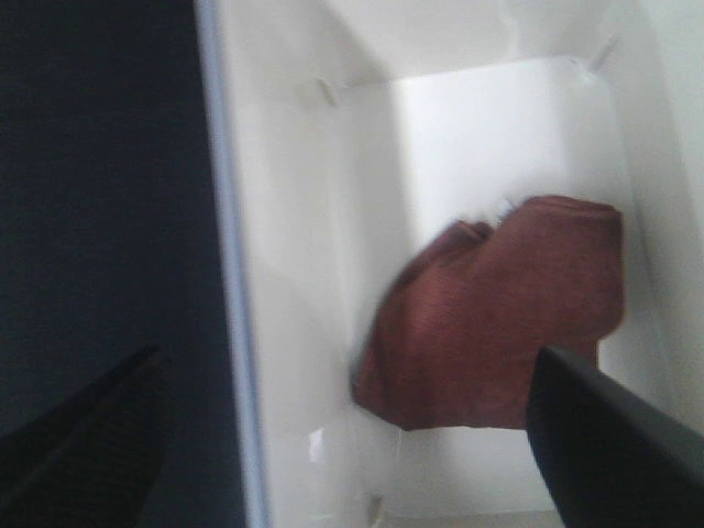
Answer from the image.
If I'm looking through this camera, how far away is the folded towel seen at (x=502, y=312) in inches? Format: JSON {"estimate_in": 14.9}
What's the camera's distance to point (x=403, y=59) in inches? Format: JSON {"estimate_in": 16.0}
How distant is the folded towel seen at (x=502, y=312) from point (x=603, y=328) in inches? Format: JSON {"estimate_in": 2.6}
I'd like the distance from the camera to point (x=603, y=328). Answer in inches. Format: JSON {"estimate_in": 14.7}
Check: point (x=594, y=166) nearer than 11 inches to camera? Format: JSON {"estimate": false}
